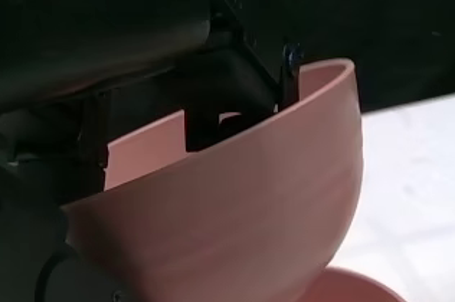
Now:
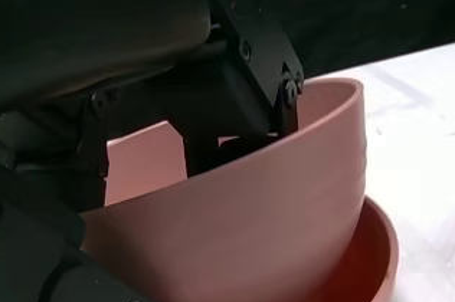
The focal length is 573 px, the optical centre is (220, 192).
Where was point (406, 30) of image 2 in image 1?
[436, 57]
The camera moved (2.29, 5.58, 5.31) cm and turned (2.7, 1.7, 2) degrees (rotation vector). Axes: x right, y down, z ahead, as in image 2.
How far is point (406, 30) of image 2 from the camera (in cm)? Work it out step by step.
Match in image 1: (436, 57)
Lens distortion: small
Without the rotation = (436, 57) rotated by (-2.7, -1.7, -2) degrees = (410, 79)
Parallax in y = 79 - 30 = 49 px
Pixels from centre = 79 - 192 = -113 px
Depth = (focal length * move down - pixels from centre * move ahead) / parallax = (573 * 5.58 - (-113) * 5.31) / 49 = (3197.34 - (-600.03)) / 49 = 3797.37 / 49 = 77.5 cm
